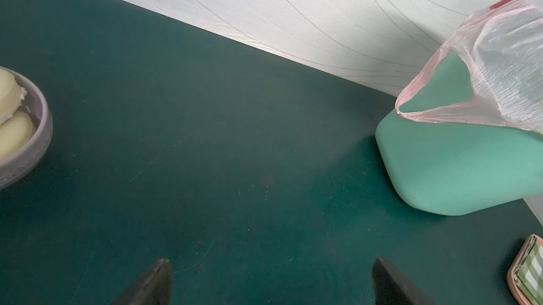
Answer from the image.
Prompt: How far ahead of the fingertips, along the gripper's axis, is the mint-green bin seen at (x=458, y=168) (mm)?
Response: That'd be 201 millimetres.

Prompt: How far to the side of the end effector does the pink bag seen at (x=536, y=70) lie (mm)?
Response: My estimate is 276 millimetres right.

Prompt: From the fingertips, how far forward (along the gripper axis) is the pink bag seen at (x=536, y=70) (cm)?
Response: Roughly 18.2 centimetres.

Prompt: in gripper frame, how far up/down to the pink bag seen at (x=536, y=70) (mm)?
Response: Shift 44 millimetres up.

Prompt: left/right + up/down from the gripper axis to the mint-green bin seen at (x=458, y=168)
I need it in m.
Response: Move 0.254 metres right and 0.081 metres down.

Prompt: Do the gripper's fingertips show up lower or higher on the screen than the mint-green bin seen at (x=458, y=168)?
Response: In the picture, the gripper's fingertips appear lower than the mint-green bin seen at (x=458, y=168).

